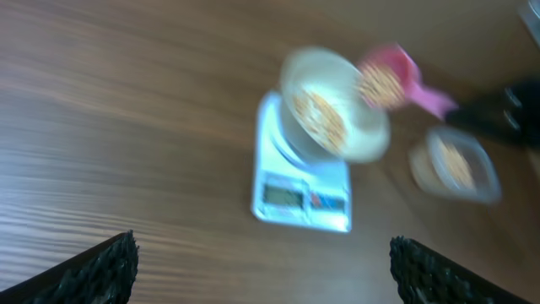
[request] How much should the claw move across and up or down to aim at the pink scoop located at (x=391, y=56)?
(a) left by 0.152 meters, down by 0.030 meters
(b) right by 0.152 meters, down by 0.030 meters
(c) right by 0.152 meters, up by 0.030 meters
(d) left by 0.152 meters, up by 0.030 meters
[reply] (c)
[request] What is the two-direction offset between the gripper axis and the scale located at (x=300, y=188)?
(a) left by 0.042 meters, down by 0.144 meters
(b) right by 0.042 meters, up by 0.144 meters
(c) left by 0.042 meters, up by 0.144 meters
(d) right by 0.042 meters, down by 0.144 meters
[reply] (d)
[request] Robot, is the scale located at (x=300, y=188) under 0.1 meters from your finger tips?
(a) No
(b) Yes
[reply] (a)
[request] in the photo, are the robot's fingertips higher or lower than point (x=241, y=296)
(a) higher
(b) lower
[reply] (a)
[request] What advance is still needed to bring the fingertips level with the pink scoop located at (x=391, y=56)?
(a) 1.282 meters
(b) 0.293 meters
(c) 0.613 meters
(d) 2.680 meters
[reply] (b)
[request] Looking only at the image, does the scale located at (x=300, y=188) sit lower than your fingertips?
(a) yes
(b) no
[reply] (b)
